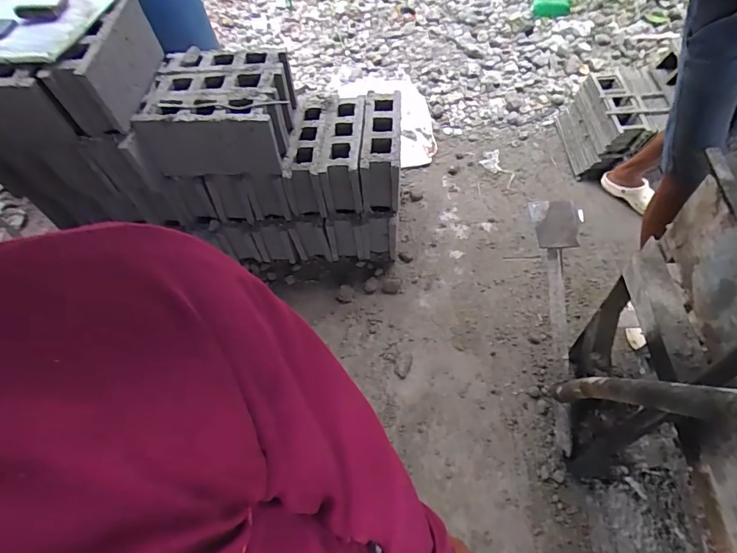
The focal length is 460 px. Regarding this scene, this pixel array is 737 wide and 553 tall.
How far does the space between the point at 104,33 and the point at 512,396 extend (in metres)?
1.567

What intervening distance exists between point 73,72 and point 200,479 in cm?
133.4

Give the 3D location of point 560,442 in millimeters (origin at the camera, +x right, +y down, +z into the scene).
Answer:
(531, 459, 1264)

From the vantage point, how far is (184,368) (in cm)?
15.7

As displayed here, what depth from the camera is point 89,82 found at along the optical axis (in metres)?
1.174

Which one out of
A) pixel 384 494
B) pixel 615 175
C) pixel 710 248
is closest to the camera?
pixel 384 494

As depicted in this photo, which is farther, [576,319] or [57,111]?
[576,319]

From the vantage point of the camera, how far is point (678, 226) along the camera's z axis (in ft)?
3.033

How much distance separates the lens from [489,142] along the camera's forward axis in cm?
214.3

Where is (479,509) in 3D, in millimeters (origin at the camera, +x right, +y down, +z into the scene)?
(308, 648, 1271)

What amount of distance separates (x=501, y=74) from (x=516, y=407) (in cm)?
183.2

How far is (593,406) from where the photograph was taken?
1295 millimetres

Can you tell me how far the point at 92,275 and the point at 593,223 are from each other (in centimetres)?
189.7

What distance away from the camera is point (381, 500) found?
1.396 ft

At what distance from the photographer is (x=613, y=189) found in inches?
72.44

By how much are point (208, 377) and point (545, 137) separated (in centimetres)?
223.4

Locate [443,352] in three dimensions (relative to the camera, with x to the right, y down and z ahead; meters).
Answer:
(0.249, 0.254, 1.521)

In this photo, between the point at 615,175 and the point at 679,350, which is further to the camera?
the point at 615,175

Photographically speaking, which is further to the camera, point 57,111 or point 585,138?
point 585,138

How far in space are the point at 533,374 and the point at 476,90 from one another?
5.113ft

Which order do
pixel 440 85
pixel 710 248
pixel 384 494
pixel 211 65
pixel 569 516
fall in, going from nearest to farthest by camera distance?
pixel 384 494
pixel 710 248
pixel 569 516
pixel 211 65
pixel 440 85

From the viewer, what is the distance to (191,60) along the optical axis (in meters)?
1.497

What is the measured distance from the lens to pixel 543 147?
80.62 inches
